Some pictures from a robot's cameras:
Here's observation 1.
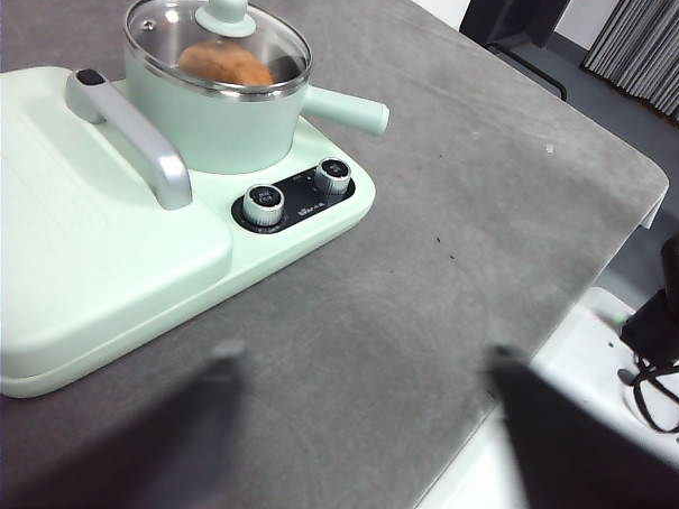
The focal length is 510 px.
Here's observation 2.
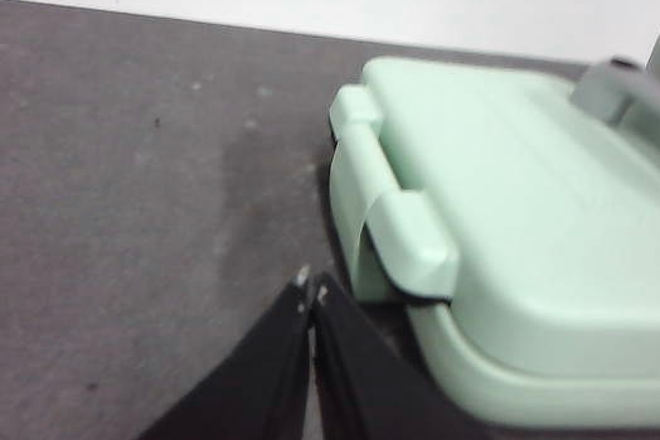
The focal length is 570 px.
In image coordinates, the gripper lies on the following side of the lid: left.
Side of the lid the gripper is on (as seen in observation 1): right
